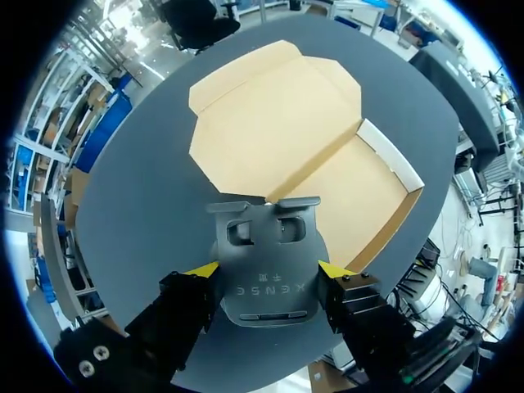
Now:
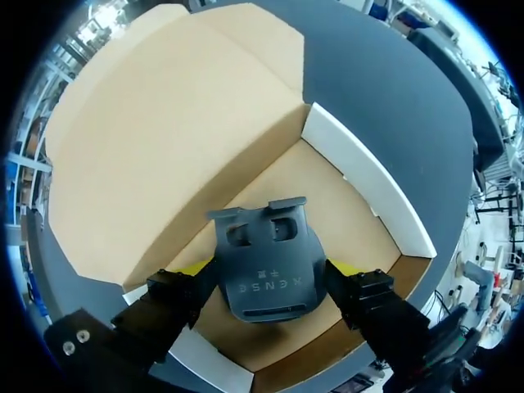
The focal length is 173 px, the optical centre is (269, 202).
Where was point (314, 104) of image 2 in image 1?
[365, 119]
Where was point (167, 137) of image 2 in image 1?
[313, 121]
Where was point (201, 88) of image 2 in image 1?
[324, 104]
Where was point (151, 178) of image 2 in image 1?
[305, 137]
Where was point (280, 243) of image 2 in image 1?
moved
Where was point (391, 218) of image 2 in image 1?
[399, 171]
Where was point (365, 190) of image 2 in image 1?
[386, 159]
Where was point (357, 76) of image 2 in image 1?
[379, 102]
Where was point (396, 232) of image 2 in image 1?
[402, 180]
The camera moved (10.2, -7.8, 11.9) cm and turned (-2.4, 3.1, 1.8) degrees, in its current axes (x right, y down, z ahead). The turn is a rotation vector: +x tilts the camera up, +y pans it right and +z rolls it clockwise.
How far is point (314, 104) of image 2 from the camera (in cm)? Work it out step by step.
In image 1: (365, 119)
Lens distortion: too large to triangulate
Depth by eye ≈ 9.8 cm
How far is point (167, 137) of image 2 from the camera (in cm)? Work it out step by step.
In image 1: (313, 121)
Lens distortion: too large to triangulate
Depth by eye ≈ 8.3 cm
